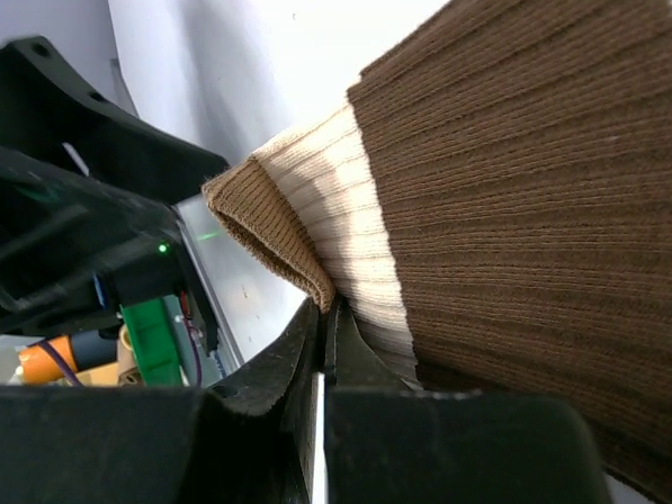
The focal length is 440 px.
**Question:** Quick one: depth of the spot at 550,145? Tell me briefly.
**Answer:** 0.065m from the camera.

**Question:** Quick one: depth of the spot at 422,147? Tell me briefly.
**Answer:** 0.090m from the camera.

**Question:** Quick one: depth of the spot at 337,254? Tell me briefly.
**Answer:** 0.134m from the camera.

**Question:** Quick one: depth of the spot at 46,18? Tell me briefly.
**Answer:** 0.488m from the camera.

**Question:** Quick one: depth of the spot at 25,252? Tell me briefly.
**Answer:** 0.189m from the camera.

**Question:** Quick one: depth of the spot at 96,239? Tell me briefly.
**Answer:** 0.180m from the camera.

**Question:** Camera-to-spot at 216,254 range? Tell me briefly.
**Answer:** Approximately 0.321m.

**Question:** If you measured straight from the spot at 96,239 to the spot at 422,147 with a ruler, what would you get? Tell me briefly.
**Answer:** 0.147m or so.

